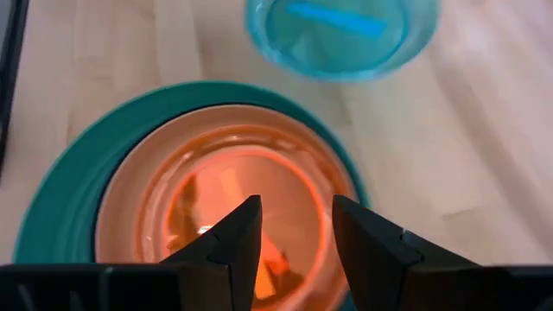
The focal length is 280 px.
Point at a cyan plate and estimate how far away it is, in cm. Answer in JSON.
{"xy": [340, 31], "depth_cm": 33.1}
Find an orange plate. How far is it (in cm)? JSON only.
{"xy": [230, 199], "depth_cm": 22.5}
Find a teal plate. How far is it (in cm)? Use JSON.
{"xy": [60, 215], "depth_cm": 20.6}
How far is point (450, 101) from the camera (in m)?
0.296
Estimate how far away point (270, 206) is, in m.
0.222
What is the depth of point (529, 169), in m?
0.266
